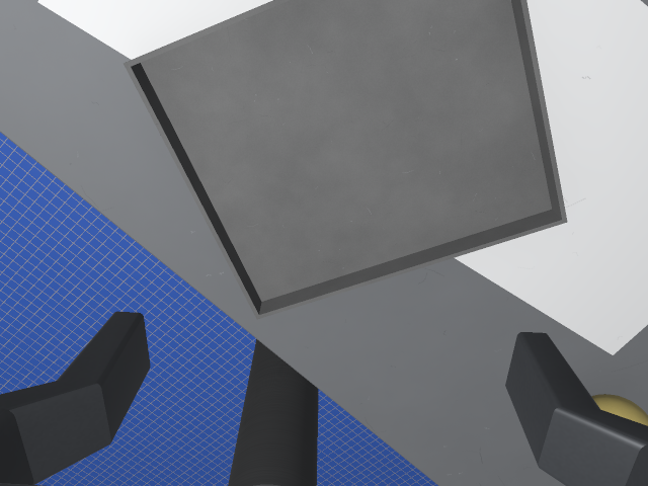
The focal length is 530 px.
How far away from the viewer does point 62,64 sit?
340 mm

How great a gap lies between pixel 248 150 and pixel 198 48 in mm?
71

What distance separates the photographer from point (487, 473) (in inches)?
20.03

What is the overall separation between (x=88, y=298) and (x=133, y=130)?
0.92 meters

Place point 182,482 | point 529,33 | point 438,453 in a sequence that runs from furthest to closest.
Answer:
point 182,482
point 438,453
point 529,33

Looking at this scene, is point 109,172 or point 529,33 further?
point 109,172

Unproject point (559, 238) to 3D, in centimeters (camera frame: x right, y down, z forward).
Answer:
(17.5, -0.3, 39.4)

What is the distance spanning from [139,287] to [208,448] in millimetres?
500

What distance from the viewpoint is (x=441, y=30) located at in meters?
0.33

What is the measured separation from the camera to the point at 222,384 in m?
1.28

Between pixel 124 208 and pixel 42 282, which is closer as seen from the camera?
pixel 124 208

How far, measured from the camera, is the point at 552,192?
366mm

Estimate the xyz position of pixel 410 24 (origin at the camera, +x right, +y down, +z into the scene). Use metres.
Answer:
(0.053, -0.134, 0.325)

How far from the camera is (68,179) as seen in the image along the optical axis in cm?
37.6

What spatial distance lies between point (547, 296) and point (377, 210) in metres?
0.16

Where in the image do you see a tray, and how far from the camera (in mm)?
[356, 138], 357 mm

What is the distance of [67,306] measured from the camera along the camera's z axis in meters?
1.18

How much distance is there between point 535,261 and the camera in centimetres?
40.3
